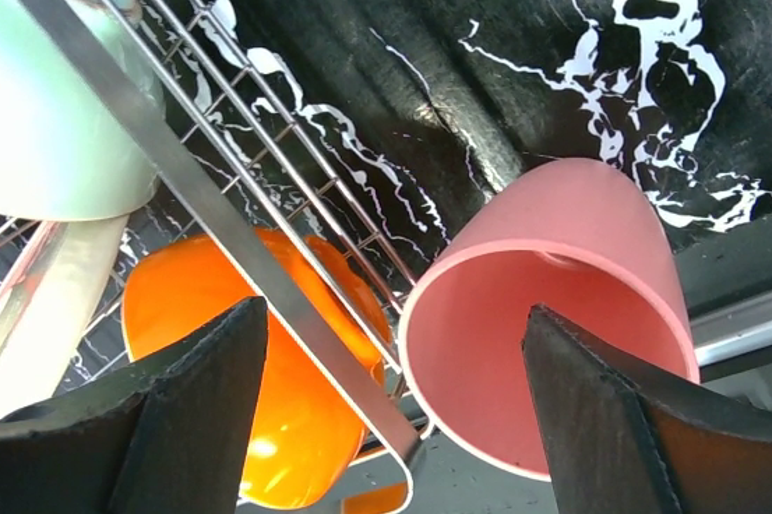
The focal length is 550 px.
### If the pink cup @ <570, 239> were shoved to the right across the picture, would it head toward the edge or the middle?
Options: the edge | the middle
the edge

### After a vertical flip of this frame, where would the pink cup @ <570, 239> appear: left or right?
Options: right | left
right

